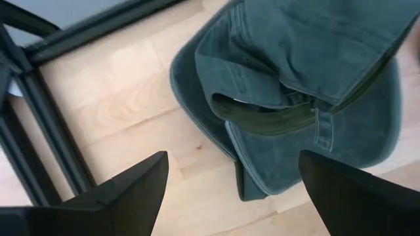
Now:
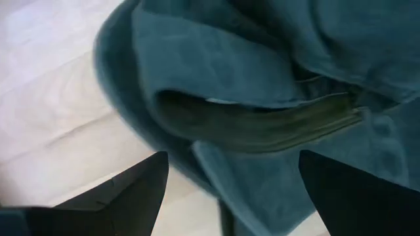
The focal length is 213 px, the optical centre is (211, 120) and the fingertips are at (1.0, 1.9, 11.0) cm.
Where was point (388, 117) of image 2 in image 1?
[329, 113]
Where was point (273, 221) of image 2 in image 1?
[269, 182]
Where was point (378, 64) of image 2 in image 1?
[322, 84]
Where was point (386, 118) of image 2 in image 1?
[327, 114]
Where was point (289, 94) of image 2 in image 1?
[278, 101]
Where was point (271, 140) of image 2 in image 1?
[269, 128]
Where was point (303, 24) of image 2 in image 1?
[283, 63]
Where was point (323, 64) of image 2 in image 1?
[294, 84]
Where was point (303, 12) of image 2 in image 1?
[283, 57]
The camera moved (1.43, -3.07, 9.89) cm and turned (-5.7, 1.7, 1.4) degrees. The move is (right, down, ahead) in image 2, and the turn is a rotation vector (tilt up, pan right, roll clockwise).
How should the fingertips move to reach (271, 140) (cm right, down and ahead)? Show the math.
Same point in image 1: (269, 128)
Lens distortion: small
With the camera's turn undone = (269, 128) rotated by (5.7, -1.7, -1.4) degrees = (262, 105)
Parallax in y = 105 − 140 = -35 px
Pixels from centre = 105 − 120 = -15 px
Depth = (focal length × move down − pixels from centre × move ahead) ÷ parallax = (213 × (-3.07) − (-15) × 9.89) ÷ (-35) = (-653.91 − (-148.35)) ÷ (-35) = -505.56 ÷ (-35) = 14.4 cm
Right of the camera = (x − centre x) × depth ÷ focal length = (271 − 211) × 14.4 ÷ 213 = 4.1 cm
Down from the camera = (y − centre y) × depth ÷ focal length = (140 − 120) × 14.4 ÷ 213 = 1.4 cm
From the fingertips = (right, down, depth) − fingertips = (4.1, 1.4, 14.4) − (1.0, 1.9, 11.0) = (3.1, -0.5, 3.4) cm
Between the fingers? no
